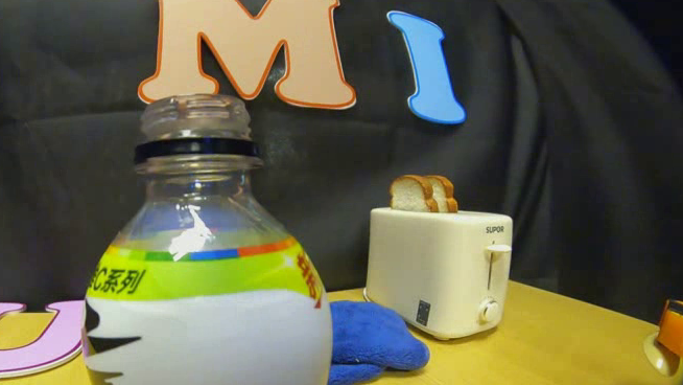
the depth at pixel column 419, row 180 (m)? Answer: approx. 0.43 m
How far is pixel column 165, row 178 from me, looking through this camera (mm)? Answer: approx. 77 mm
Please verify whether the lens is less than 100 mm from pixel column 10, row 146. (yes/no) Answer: no
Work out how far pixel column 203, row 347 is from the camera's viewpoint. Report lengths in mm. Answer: approx. 56 mm
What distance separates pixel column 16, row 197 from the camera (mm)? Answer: approx. 323 mm
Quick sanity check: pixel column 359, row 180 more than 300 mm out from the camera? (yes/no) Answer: yes
